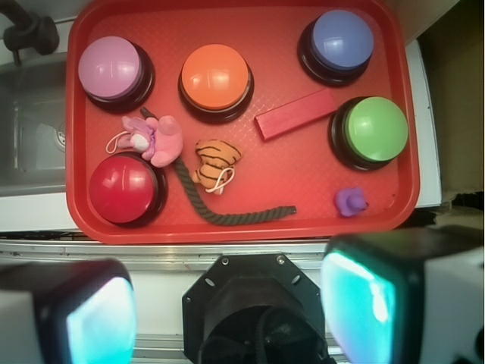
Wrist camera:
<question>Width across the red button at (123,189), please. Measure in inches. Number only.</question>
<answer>2.8</answer>
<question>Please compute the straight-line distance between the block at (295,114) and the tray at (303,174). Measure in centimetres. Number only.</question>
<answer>6.9</answer>
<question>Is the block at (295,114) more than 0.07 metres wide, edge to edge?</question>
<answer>No</answer>
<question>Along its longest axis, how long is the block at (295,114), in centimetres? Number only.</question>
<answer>9.4</answer>
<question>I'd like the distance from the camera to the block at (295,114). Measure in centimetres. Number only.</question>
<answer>28.5</answer>
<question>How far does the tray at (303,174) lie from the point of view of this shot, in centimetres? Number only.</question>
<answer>29.4</answer>
